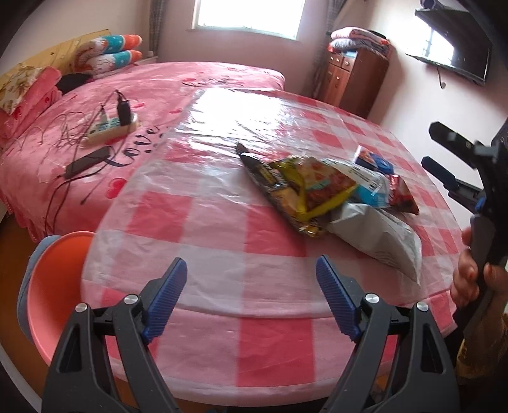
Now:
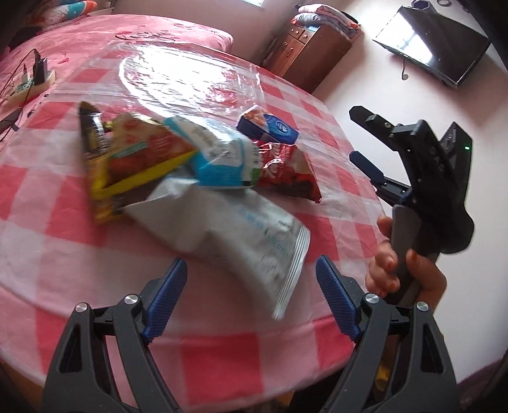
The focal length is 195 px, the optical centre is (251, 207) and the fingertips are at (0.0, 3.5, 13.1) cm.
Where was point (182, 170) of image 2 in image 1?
[350, 198]
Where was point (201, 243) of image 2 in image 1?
[377, 243]
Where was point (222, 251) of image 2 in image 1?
[390, 247]
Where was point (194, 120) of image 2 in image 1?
[344, 163]
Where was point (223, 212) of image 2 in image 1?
[387, 221]
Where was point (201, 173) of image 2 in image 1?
[368, 199]
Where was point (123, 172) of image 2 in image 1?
[318, 200]
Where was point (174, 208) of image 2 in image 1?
[360, 222]
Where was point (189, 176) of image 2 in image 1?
[356, 201]
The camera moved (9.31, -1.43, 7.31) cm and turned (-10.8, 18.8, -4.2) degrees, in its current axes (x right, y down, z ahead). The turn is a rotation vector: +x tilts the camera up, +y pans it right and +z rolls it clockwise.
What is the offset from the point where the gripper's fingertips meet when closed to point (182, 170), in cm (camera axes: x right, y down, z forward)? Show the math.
Same point in image 1: (350, 198)
Lens distortion: too large to triangulate
Depth by eye ≈ 13.2 cm
Right of the camera ≈ -4.9 cm
Down from the camera ≈ -2.7 cm
From the fingertips = (right, down, depth) - fingertips = (-4.9, -2.7, 13.2) - (0.0, 3.5, 13.1) = (-4.9, -6.2, 0.1) cm
Would closing now pinch that exact spot? no
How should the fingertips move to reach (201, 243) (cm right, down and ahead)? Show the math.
Same point in image 1: (377, 243)
Lens distortion: too large to triangulate
Depth by eye ≈ 11.5 cm
Right of the camera ≈ -3.1 cm
Down from the camera ≈ 2.2 cm
From the fingertips = (right, down, depth) - fingertips = (-3.1, 2.2, 11.5) - (0.0, 3.5, 13.1) = (-3.1, -1.3, -1.6) cm
Would closing now pinch that exact spot? maybe
